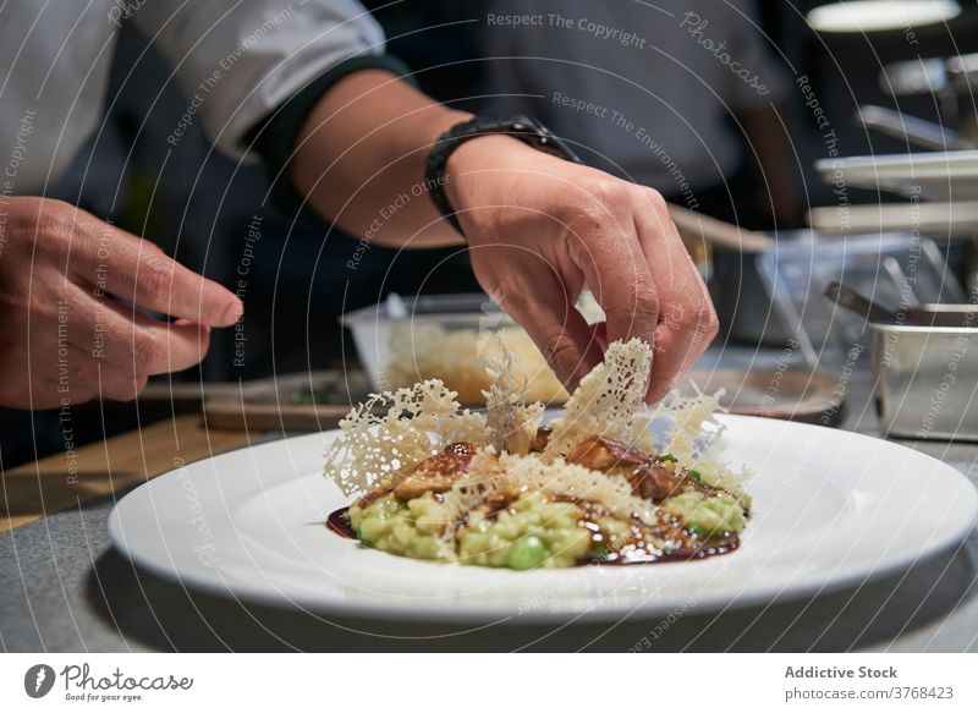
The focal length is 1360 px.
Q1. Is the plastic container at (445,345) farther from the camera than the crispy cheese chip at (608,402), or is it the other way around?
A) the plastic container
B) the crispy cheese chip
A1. A) the plastic container

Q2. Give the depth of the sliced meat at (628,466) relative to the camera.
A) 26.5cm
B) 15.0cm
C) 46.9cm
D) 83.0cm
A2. C) 46.9cm

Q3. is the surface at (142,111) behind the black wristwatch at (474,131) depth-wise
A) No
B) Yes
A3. B) Yes

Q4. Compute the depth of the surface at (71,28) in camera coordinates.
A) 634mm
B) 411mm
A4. A) 634mm

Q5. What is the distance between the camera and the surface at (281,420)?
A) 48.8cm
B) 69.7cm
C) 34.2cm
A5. B) 69.7cm

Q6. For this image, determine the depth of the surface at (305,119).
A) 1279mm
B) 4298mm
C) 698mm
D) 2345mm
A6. C) 698mm

